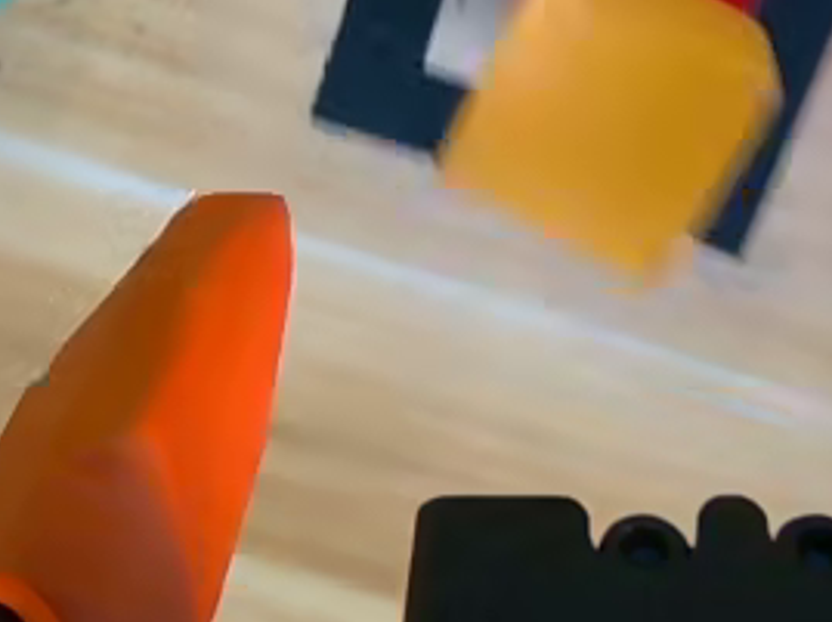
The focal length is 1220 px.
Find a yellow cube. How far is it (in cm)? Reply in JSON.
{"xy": [626, 100], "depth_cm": 18.1}
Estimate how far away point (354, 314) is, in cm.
28.6
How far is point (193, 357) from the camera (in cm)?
10.9
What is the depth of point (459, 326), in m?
0.285
